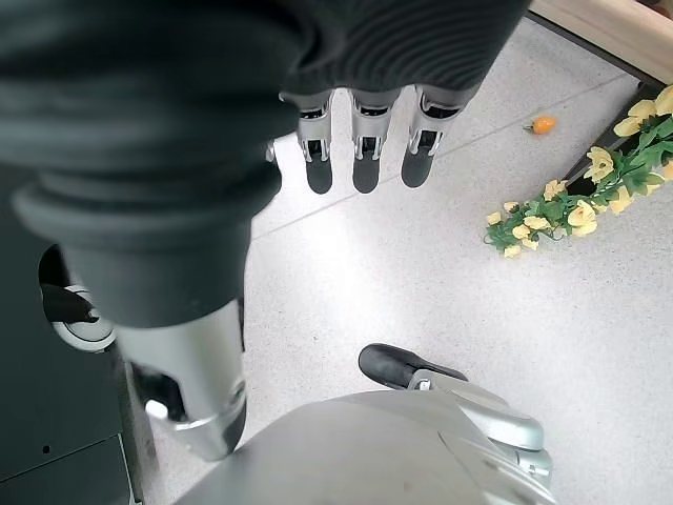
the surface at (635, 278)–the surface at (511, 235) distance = 21.6 centimeters
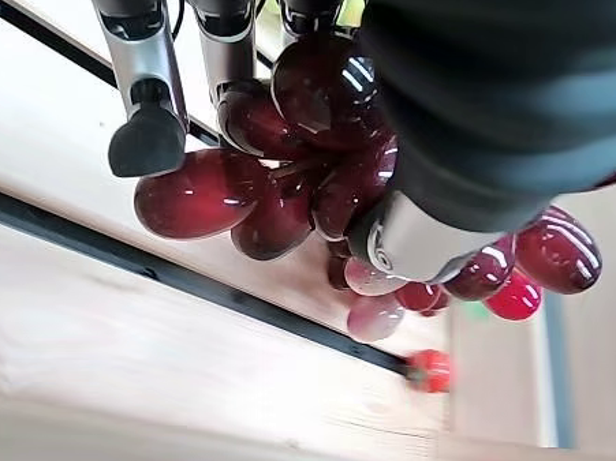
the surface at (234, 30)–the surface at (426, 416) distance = 26.9 centimeters
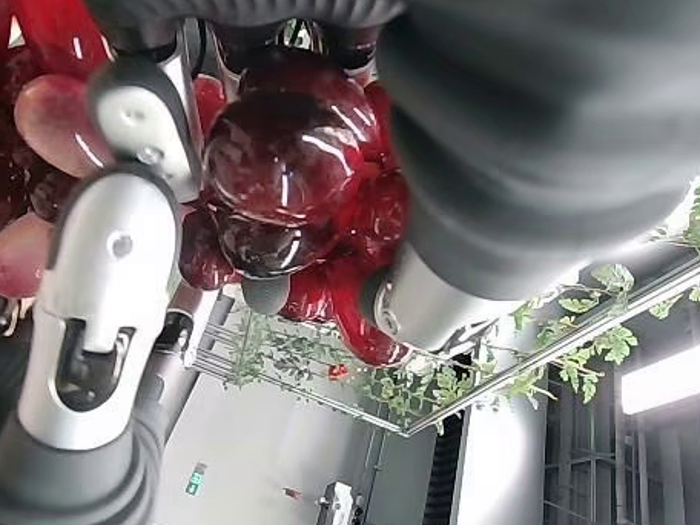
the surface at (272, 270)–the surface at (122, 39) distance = 6.2 centimeters
